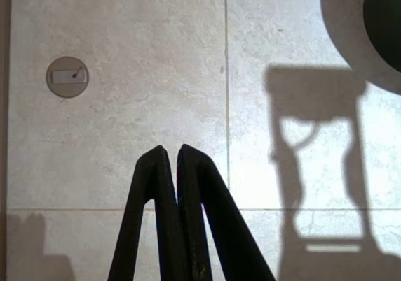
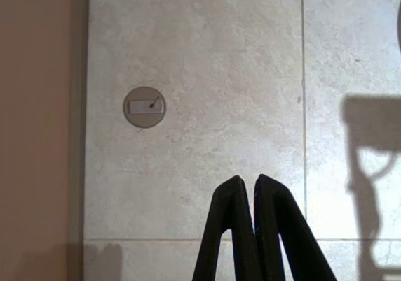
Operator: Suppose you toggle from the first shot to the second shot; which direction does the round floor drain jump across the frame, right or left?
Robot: right
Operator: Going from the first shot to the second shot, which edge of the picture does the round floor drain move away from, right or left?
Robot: left
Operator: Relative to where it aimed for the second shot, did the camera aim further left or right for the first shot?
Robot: right
